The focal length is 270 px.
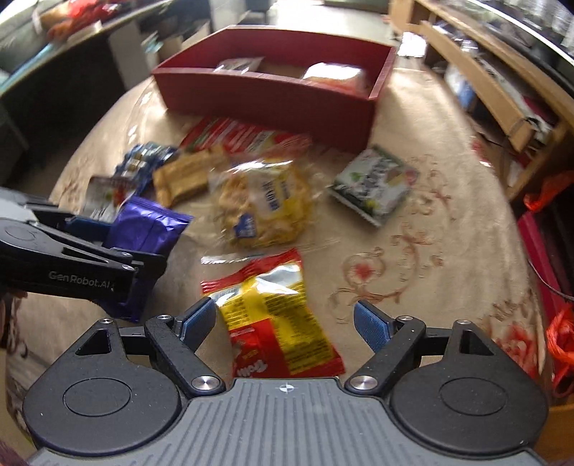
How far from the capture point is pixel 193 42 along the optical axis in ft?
2.424

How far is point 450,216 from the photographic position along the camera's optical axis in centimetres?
22.0

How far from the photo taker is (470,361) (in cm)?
5.6

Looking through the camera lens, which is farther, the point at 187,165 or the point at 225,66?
the point at 225,66

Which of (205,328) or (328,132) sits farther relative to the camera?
(328,132)

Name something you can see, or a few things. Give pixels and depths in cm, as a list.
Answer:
- red-and-yellow packet [276,308]: 16.7 cm
- tablecloth [412,229]: 21.6 cm

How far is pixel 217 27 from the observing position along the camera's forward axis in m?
0.849

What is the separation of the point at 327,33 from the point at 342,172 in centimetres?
24.6

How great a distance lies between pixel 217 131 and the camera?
0.888 feet

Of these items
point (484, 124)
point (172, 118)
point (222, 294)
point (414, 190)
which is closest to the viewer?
point (222, 294)

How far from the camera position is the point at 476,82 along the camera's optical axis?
390 millimetres

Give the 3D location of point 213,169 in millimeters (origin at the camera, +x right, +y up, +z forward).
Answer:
(-69, 69, 240)

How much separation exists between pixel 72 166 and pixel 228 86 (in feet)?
0.839

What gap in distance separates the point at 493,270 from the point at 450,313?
0.224 feet

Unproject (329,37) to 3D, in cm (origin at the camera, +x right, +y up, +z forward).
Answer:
(6.1, 29.4, 29.8)

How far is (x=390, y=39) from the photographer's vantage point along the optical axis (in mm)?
1245

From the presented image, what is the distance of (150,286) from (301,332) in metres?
0.112

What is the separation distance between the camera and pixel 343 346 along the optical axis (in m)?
0.175
